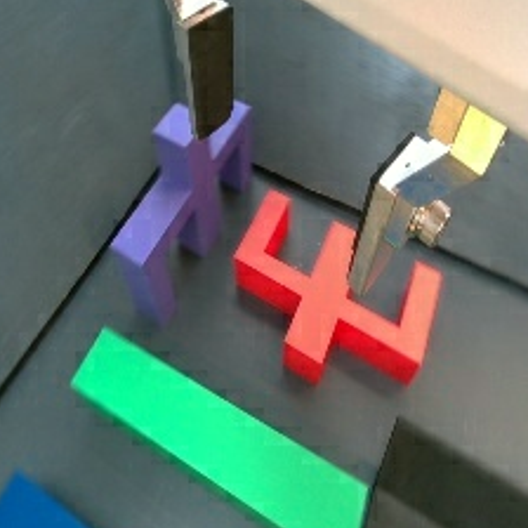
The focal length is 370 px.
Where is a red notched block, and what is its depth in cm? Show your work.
Location: (321, 307)
Endpoints: (233, 257), (424, 350)
Size in pixels = sqrt((424 - 233)^2 + (350 - 257)^2) = 212 px
Physical size: about 15.5 cm
Depth = focal length * physical size / size in pixels = 370 * 15.5 / 212 = 27.1 cm
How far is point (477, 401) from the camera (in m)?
0.277
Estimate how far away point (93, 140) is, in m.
0.345
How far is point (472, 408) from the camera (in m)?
0.275
